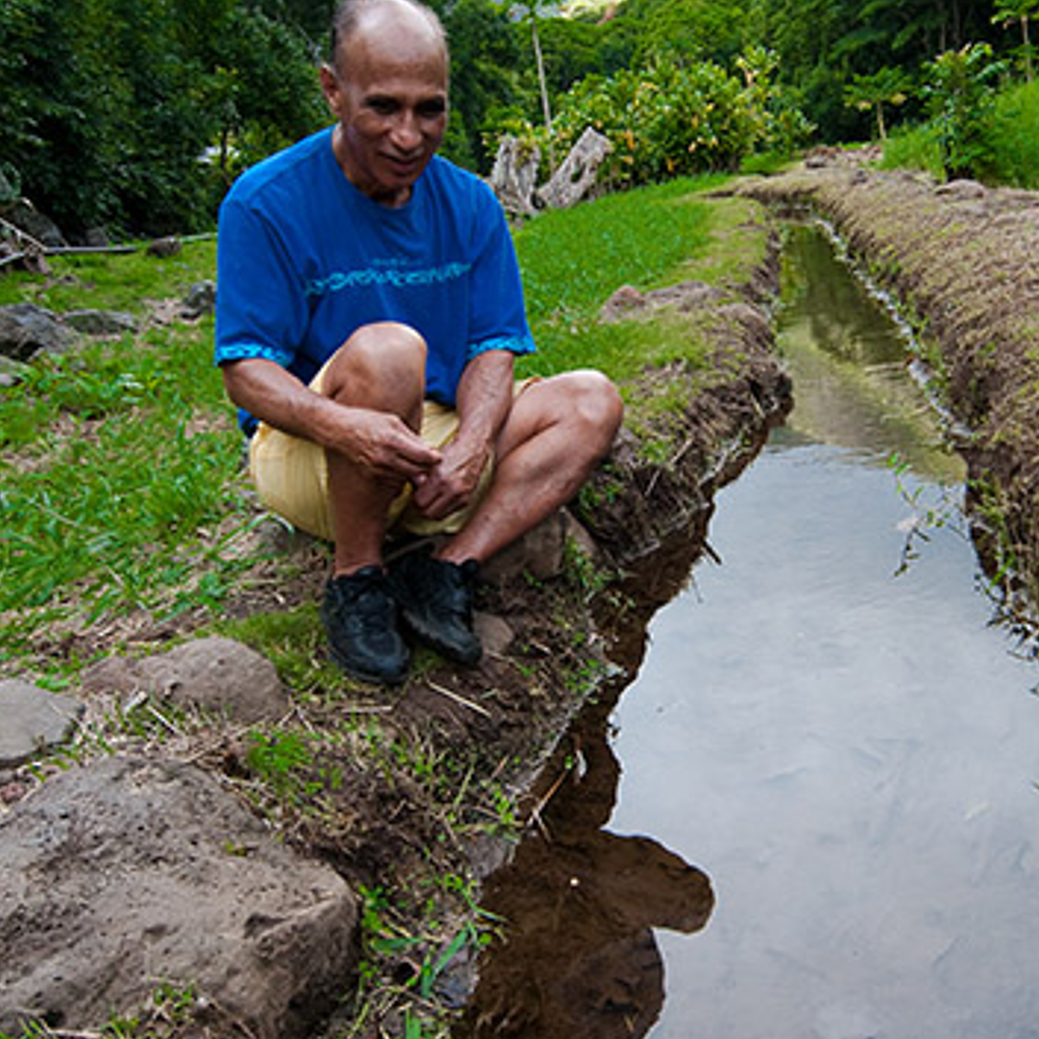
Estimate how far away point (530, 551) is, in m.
3.172
